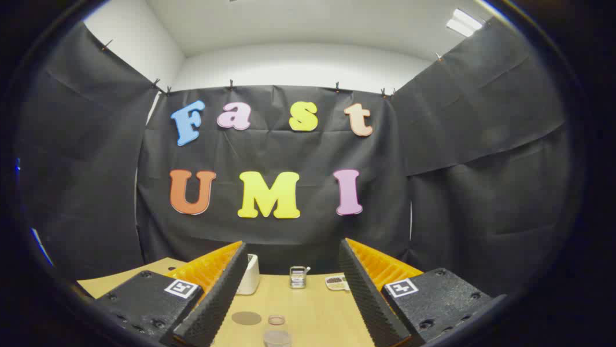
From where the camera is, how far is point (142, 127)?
1.025 m

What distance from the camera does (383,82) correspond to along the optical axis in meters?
1.775

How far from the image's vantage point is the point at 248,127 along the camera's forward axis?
45.89 inches

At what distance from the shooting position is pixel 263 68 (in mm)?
1811

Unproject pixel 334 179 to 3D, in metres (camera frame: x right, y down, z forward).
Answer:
(0.149, 0.038, 1.078)

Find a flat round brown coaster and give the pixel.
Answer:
(246, 317)

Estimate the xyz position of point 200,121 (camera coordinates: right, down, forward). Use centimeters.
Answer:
(-77.1, -43.4, 117.2)

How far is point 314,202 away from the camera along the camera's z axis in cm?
102.4

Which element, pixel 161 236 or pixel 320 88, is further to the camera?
pixel 320 88

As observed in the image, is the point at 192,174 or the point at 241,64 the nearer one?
the point at 192,174

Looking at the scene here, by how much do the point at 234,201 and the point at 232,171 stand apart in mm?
212

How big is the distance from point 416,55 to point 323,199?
2.802 m

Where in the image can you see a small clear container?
(277,342)

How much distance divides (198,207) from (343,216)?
84.5cm

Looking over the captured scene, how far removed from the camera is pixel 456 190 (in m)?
0.751

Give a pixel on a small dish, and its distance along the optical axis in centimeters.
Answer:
(335, 282), 70.6 centimeters

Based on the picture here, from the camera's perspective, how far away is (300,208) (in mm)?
1007

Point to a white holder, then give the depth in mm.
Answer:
(250, 274), 609 mm

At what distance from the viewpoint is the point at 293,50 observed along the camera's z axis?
6.340ft

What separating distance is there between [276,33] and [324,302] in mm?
3006

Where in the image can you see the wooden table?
[323, 318]

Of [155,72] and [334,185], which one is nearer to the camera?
[334,185]
